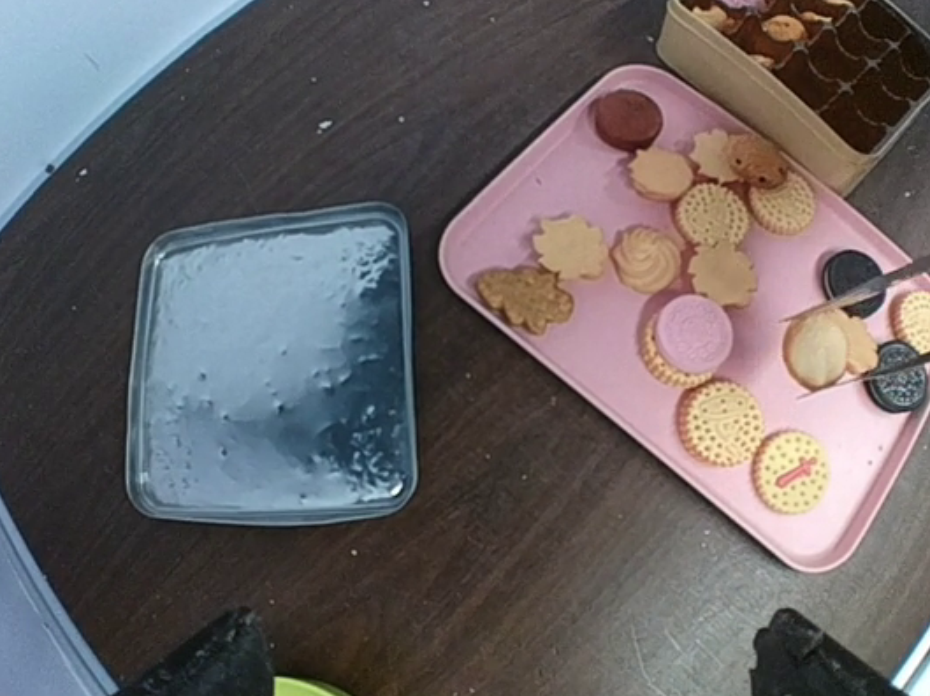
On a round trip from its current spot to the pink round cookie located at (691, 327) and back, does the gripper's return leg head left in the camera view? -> yes
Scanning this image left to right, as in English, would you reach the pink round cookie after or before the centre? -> after
